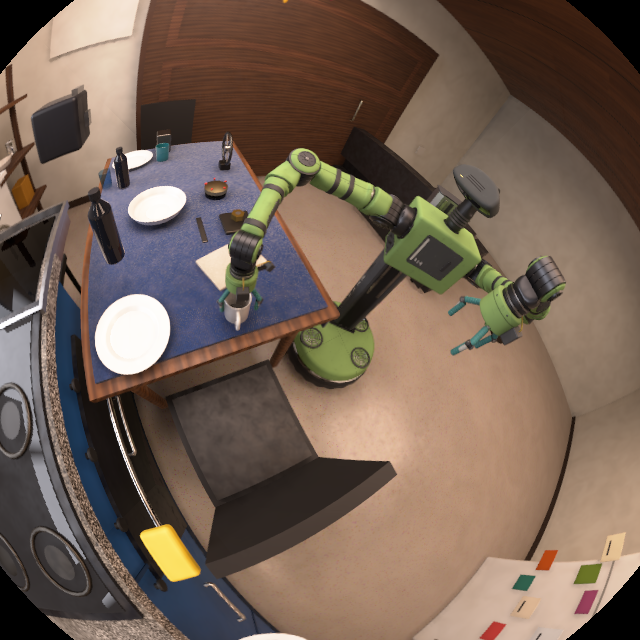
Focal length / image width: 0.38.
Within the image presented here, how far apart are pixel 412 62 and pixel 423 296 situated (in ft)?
9.220

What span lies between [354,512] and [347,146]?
11.664 ft

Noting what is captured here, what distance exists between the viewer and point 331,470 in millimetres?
597

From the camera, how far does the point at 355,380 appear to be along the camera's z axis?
149.3 cm

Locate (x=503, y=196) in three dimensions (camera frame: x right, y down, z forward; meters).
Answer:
(3.566, -2.400, 3.344)

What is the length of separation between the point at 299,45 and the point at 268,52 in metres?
0.280

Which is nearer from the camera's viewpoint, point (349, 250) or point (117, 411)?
point (117, 411)

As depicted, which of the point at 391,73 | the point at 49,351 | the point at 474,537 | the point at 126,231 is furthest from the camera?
the point at 391,73

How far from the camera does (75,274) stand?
1178 mm

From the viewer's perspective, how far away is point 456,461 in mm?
1579

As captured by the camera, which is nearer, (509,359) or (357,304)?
(357,304)

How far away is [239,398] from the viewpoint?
2.767 feet

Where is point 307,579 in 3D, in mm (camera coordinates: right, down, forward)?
(-75, 1554, 855)

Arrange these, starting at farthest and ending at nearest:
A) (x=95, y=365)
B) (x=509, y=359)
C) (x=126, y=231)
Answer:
(x=509, y=359) → (x=126, y=231) → (x=95, y=365)

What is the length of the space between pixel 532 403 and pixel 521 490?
1.278 metres

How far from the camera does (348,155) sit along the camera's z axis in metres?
2.481

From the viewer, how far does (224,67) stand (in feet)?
3.566

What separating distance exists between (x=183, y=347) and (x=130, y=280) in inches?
12.91

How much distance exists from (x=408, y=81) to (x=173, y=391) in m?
3.800

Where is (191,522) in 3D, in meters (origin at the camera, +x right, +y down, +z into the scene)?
(-0.694, 1.094, 0.857)

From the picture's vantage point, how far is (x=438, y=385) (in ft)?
6.182

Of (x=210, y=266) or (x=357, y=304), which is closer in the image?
(x=210, y=266)

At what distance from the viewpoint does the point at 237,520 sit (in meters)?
0.442
